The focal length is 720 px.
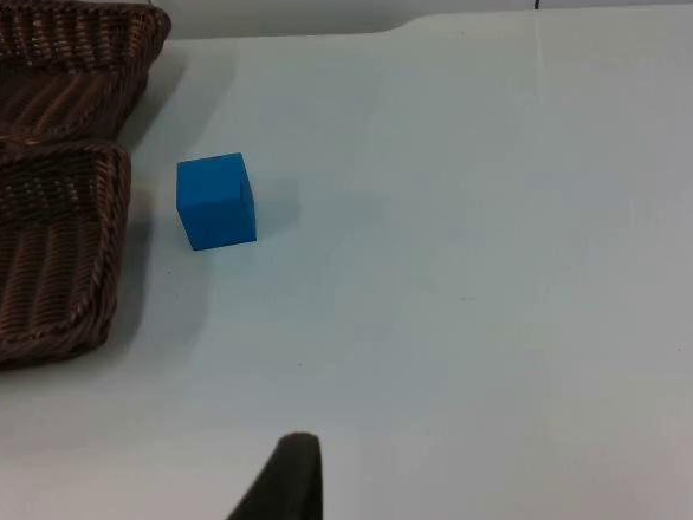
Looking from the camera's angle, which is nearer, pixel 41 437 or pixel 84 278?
pixel 41 437

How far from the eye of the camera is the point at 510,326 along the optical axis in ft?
1.580

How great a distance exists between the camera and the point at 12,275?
0.549 m

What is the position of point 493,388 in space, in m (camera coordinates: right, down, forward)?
(0.093, 0.081, 0.451)

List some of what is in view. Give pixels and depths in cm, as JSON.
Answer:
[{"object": "blue cube", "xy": [218, 201], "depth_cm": 52.5}]

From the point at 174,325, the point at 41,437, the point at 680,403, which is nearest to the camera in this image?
the point at 680,403

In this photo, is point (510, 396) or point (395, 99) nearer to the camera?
point (510, 396)

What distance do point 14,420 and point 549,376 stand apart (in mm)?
347

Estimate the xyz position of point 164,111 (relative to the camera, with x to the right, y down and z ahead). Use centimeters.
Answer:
(-17.1, -14.0, 69.1)

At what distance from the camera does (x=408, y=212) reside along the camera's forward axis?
0.566 meters

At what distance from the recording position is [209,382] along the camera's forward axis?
0.477 metres

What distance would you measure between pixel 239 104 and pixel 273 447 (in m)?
0.364

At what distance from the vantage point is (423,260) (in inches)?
20.85

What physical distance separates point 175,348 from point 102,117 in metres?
0.212

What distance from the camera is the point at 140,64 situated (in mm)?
631

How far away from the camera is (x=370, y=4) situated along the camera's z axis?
0.759m

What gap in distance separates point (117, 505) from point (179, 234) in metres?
0.224

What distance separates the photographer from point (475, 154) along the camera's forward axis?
604mm
